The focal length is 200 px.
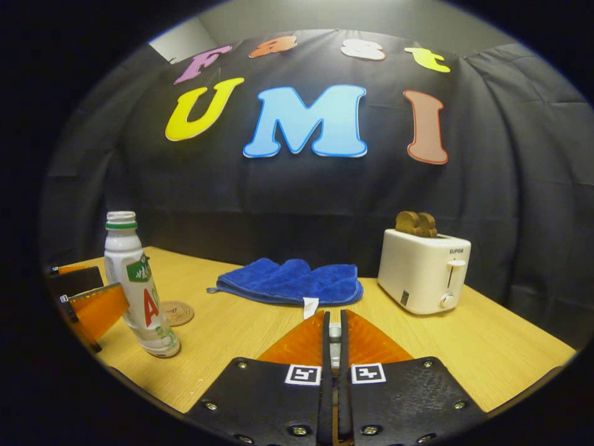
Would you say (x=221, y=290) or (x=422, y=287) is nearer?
(x=422, y=287)

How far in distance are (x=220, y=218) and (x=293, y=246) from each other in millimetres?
255

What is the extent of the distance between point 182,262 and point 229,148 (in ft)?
1.47

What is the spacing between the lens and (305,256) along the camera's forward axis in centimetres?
56.2

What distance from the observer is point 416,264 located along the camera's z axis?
299mm

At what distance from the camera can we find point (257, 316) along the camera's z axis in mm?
317

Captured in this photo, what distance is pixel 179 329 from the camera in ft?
0.77

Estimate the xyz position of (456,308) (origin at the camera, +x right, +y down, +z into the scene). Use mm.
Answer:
(321, 205, 271)

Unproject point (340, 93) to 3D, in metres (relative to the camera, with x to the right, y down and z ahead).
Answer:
(0.117, -0.482, 0.506)

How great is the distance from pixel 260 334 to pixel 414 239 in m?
0.33

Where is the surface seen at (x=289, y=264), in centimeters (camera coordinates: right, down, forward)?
(-2.1, 11.8, 48.6)

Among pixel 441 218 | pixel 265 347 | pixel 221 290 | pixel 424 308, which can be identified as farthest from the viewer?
pixel 441 218

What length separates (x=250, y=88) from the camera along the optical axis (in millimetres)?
557

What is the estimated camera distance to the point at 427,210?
0.49 m

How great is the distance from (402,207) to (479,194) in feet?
0.94

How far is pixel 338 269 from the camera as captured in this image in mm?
461

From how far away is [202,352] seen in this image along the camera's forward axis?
0.19 metres

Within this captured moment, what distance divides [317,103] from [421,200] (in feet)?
1.54

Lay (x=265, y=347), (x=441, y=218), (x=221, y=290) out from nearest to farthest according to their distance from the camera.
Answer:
(x=265, y=347) < (x=221, y=290) < (x=441, y=218)

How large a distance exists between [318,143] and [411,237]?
1.253ft

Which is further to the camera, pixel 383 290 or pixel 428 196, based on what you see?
pixel 428 196

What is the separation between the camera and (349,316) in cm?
11.5

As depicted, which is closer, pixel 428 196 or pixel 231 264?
pixel 428 196
